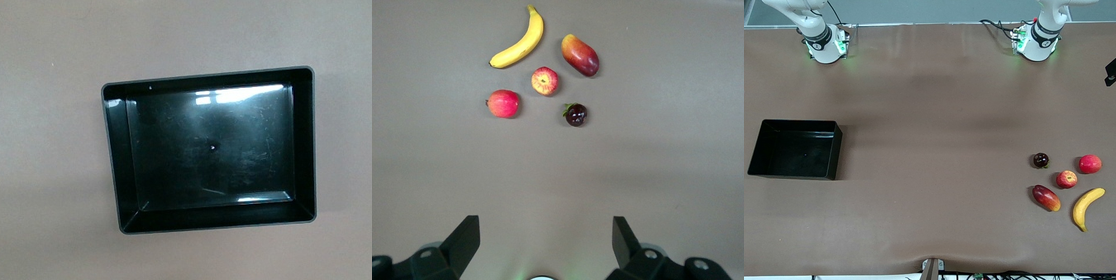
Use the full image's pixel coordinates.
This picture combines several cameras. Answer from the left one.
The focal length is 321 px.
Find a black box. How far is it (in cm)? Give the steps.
Position in the image: (116, 156)
Edge pixels: (111, 158), (314, 143)
Size in the image = sqrt((314 - 111)**2 + (158 - 143)**2) = 204 px
Real size ~ 33.0 cm
Depth = focal length * real size / size in the image = 321 * 33.0 / 204 = 51.9 cm
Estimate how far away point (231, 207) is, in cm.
60.8
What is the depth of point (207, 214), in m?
0.59
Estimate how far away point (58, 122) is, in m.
0.60
